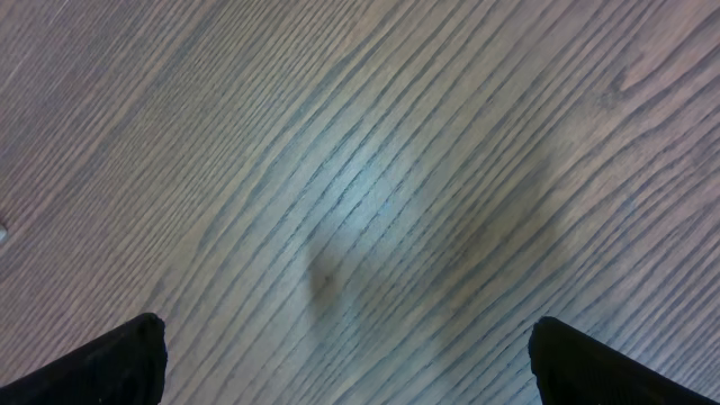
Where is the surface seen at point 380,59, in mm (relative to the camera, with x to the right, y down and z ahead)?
(13, -77, 199)

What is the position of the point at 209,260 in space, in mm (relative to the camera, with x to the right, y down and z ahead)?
(-86, 35, 212)

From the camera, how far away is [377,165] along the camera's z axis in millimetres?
197

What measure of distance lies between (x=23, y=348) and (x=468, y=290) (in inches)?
10.93

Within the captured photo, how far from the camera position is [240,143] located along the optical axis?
0.691 ft

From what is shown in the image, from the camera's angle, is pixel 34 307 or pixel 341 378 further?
pixel 34 307

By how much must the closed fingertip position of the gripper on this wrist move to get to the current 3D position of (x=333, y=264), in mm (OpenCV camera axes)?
(-12, 0, 105)

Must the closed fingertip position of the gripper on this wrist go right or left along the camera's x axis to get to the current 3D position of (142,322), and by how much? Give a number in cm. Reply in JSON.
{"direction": "left", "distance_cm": 5.0}

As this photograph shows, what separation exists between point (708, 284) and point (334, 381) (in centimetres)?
19.0

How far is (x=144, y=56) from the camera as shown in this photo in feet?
0.731

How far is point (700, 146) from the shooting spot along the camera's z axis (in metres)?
0.173

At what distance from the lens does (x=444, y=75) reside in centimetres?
19.3

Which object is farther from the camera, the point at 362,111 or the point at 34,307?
the point at 34,307

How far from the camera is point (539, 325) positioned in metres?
0.093

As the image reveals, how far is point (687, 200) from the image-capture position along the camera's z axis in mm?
173

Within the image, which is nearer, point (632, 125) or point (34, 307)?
point (632, 125)

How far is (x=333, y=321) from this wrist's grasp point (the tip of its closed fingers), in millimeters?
109

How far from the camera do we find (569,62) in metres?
0.183

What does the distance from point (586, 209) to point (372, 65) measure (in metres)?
0.133

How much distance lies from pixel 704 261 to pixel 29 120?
392 mm

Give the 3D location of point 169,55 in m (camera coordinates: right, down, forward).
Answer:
(-0.114, -0.088, 0.220)

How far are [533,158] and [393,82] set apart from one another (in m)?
0.083

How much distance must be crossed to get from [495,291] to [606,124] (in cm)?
10.0

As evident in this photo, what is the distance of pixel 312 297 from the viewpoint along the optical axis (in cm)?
20.1

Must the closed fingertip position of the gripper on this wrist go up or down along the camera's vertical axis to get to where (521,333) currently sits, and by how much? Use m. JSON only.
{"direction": "down", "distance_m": 0.032}
